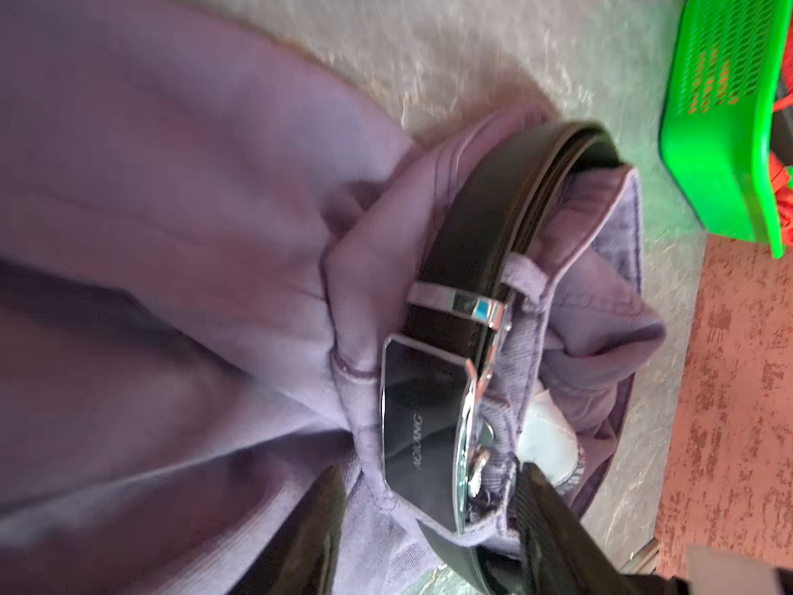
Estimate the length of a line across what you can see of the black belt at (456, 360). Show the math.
Physical size ≈ 16.5 cm
Endpoints: (399, 495), (558, 122)
Size in pixels = √((558 - 399)² + (495 - 122)²) = 405 px
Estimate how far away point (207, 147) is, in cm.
10.1
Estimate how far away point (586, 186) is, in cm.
19.4
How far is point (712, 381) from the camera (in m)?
0.603
